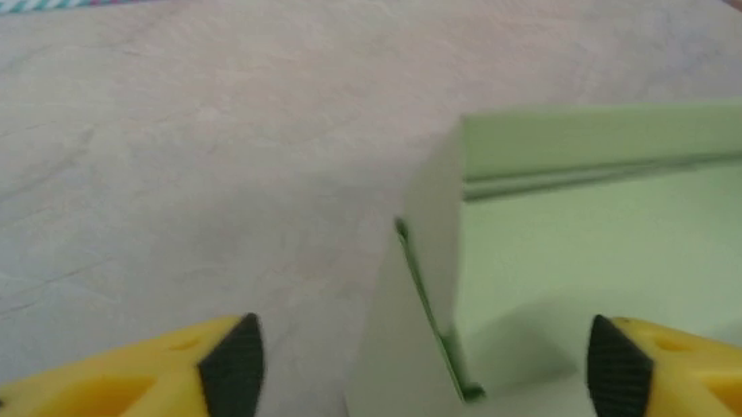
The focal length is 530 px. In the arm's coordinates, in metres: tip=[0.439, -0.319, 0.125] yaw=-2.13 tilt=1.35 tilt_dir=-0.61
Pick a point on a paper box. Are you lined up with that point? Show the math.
Paper box: at (703, 219)
Where the gripper would land if lowered straight down: (421, 360)
Error right in the picture ≈ 0.067 m
Error up in the picture ≈ 0.037 m
Picture right, in the arm's axes = (cos(yaw), sin(yaw)) = (cos(-2.13), sin(-2.13)) = (-0.531, -0.848)
Picture up, in the arm's axes = (-sin(yaw), cos(yaw)) = (0.848, -0.531)
Move = error right × picture right + error up × picture up = 0.067 × (-0.531, -0.848) + 0.037 × (0.848, -0.531) = (-0.004, -0.076) m
Goal = tip + move = (0.439, -0.319) + (-0.004, -0.076) = (0.435, -0.395) m
Distance to move = √((-0.004)² + (-0.076)²) = 0.076 m
Lined up (within 0.02 m)? 0.076 ≥ 0.02, so no
